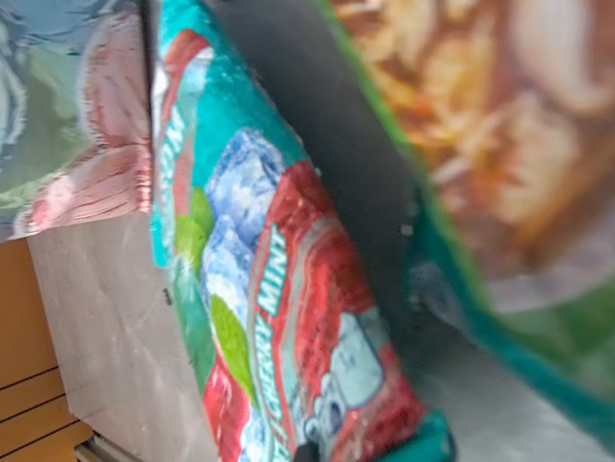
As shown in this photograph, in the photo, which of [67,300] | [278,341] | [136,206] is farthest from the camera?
[67,300]

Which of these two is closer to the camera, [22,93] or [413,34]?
[413,34]

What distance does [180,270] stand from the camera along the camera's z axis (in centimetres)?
15.5

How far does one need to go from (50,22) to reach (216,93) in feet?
0.343

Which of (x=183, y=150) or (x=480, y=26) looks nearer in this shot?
(x=480, y=26)

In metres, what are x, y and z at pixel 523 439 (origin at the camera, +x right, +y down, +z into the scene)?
(0.052, 0.047, 0.113)

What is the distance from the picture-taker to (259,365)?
115 mm

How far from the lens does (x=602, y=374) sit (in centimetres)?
5.7

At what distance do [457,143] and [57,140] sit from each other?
0.182 metres

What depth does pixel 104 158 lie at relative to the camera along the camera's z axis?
0.220 meters

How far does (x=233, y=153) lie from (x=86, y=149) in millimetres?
122

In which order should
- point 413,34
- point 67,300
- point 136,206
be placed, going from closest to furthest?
point 413,34
point 136,206
point 67,300

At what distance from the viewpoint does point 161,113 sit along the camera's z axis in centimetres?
15.3

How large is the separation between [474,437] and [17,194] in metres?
0.194

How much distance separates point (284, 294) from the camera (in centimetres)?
10.3

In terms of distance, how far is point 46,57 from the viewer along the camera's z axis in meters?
0.183

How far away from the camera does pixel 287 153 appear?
0.109 m

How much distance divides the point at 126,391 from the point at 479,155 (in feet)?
1.261

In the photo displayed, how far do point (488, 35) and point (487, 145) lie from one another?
0.046 ft

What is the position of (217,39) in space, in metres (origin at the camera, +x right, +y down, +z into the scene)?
(-0.026, -0.053, 0.133)

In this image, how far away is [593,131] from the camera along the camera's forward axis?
0.049 m

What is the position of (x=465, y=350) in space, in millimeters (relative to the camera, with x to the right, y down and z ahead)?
(41, 29, 120)

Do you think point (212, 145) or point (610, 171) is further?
point (212, 145)
